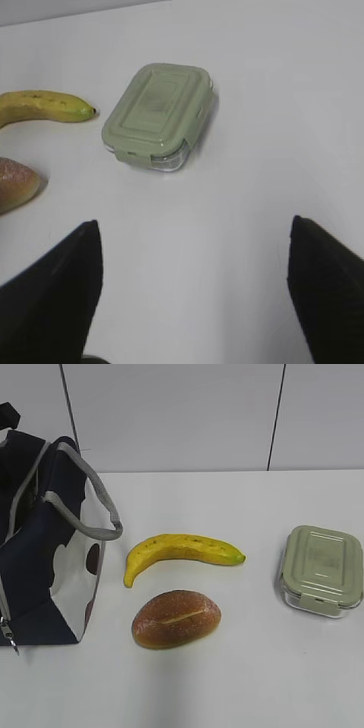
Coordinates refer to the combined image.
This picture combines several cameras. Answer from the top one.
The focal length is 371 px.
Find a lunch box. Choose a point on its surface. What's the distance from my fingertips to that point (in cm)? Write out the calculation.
Where the fingertips would meet: pixel (194, 246), depth ~ 12.1 cm
Lunch box: pixel (157, 114), depth ~ 42.0 cm
Forward = object depth - fingertip depth = 42.0 - 12.1 = 29.9 cm
Right of the fingertips ~ -4.5 cm
Down from the fingertips ~ -8.7 cm
Distance = sqrt(forward**2 + right**2 + down**2) = sqrt(29.9**2 + (-4.5)**2 + (-8.7)**2) = 31.5 cm
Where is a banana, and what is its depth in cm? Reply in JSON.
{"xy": [26, 110], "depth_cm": 51.2}
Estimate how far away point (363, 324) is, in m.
0.07
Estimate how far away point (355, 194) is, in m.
0.39
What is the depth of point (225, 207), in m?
0.41
